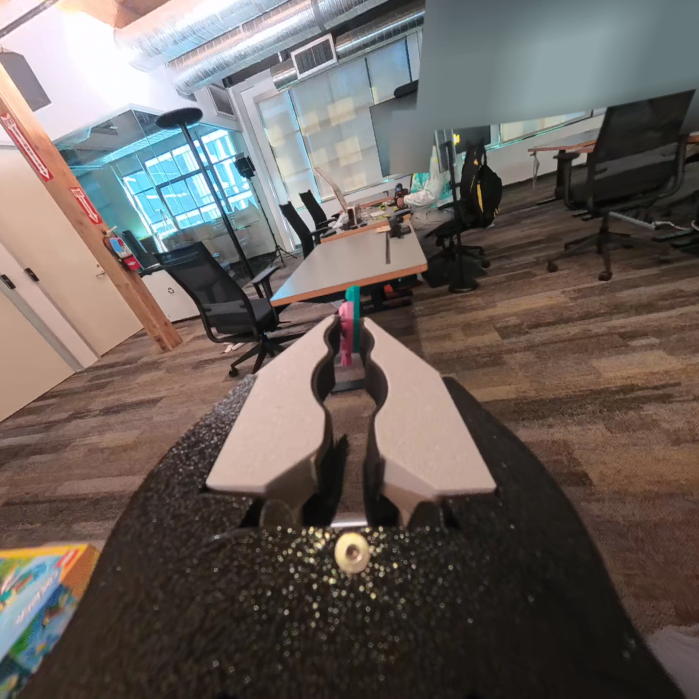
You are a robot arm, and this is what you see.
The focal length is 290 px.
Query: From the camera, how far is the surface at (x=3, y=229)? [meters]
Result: 3.089 m
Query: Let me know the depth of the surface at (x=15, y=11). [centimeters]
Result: 293.3 cm
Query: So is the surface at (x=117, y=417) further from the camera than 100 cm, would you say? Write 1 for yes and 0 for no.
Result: 1
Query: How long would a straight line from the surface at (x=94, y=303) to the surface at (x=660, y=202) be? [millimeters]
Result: 6404 mm
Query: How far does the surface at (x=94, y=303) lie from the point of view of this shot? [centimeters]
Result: 383.7 cm
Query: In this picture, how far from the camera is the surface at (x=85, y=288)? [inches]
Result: 148.4 in
